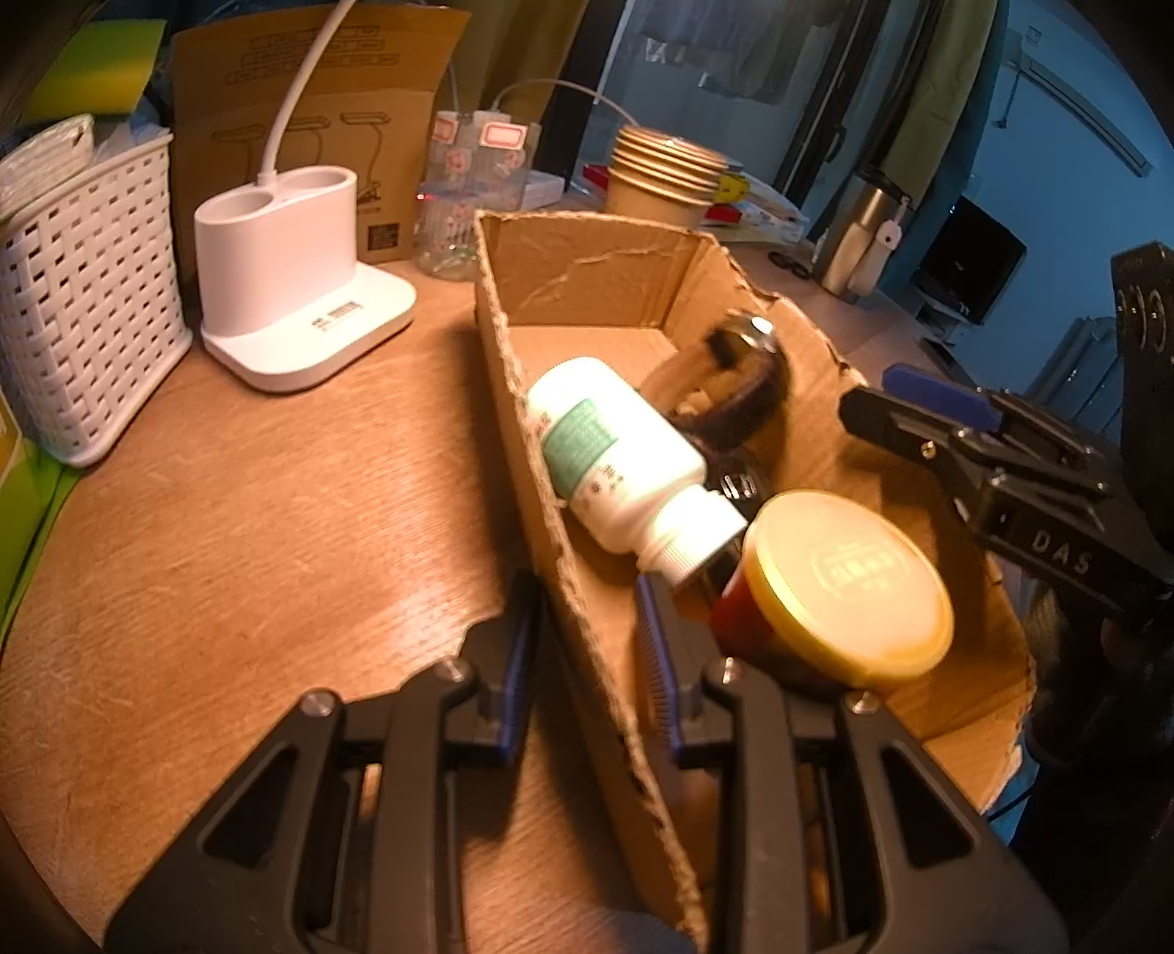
Left/right direction to push the yellow lid located at (837, 581) to the torn cardboard box located at (613, 289): left.
Judged by distance to the camera, the torn cardboard box located at (613, 289) versus the yellow lid located at (837, 581) is farther.
In this photo, the way the yellow lid located at (837, 581) must go, left or right, to reach the white pill bottle located at (621, 465) is left.
For the torn cardboard box located at (613, 289) versus the white pill bottle located at (621, 465) in the camera frame, the vertical direction is up.
the on-screen vertical direction for getting the yellow lid located at (837, 581) to the torn cardboard box located at (613, 289) is up
Pushing the white pill bottle located at (621, 465) to the torn cardboard box located at (613, 289) moves it, in depth from the camera, farther
